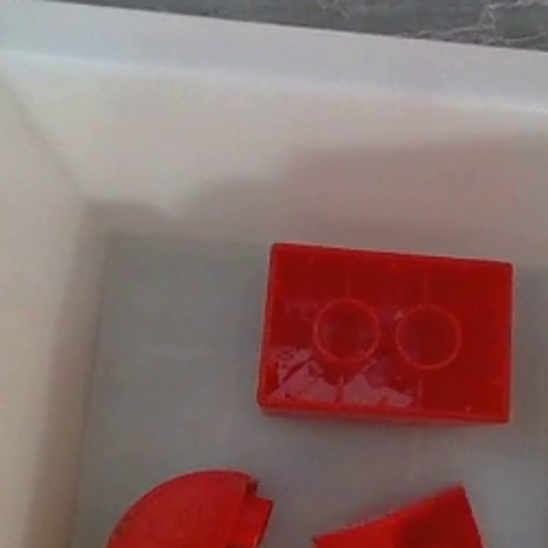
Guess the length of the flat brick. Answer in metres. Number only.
0.048
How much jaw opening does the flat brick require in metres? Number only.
0.032
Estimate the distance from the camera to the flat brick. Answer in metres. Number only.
0.163
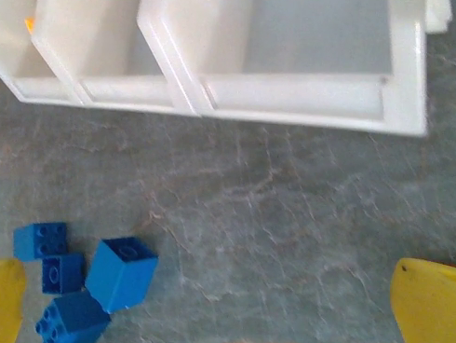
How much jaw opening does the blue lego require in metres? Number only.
0.044
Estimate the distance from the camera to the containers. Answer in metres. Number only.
0.207
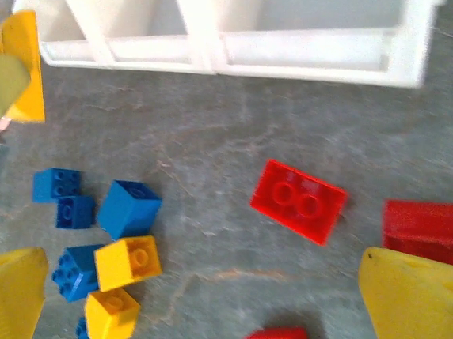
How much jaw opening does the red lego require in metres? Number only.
0.032
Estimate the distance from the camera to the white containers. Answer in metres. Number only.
0.167
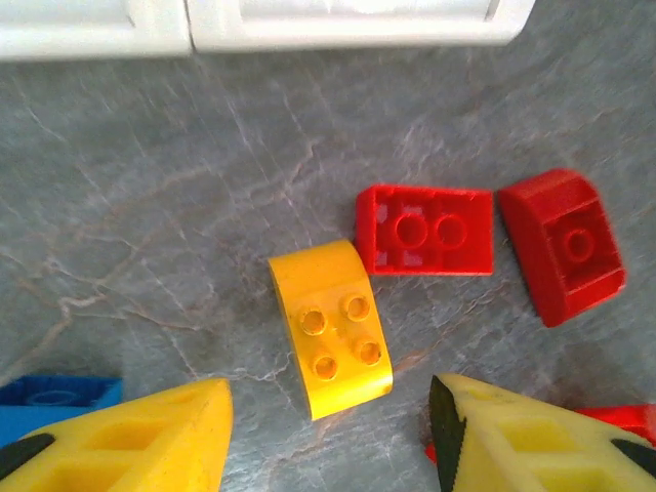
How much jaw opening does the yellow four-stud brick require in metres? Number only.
0.032
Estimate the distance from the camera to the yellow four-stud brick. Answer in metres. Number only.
0.139
